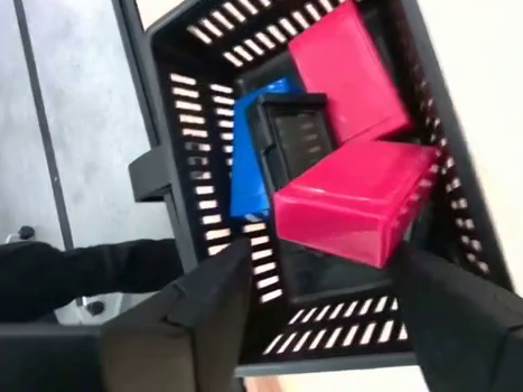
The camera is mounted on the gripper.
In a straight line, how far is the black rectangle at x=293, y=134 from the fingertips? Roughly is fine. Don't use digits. Two inches
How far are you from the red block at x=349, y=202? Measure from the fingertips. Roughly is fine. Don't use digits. One inch
